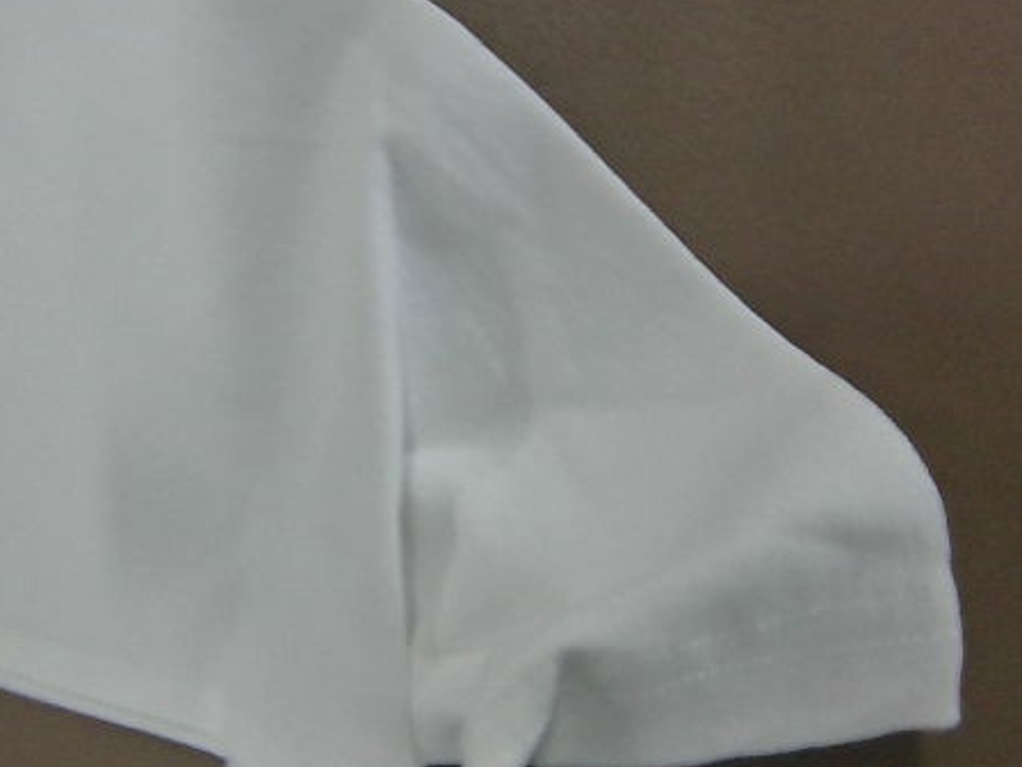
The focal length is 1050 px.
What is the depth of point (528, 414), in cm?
19.3
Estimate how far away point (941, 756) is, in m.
0.175
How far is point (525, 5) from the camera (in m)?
0.206
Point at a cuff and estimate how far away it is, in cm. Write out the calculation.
Location: (685, 628)
Edges: (463, 720), (959, 628)
Size in pixels = √((959 − 463)² + (720 − 628)²) = 504 px
Physical size ≈ 8.1 cm
Depth = focal length × physical size / size in pixels = 1050 × 8.1 / 504 = 16.9 cm
